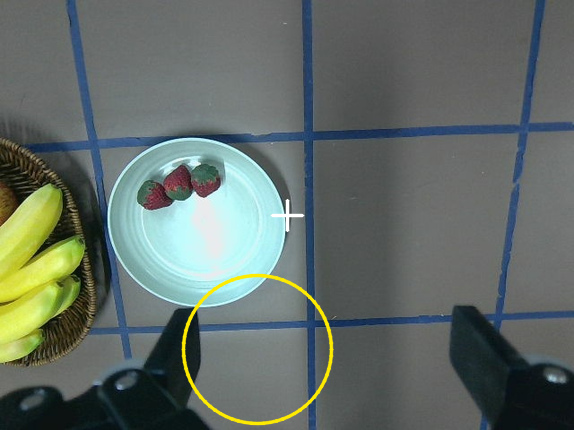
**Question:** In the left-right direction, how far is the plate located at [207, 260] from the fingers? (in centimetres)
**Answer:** 12.2 centimeters to the left

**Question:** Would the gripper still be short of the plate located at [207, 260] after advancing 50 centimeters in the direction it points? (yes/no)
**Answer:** no

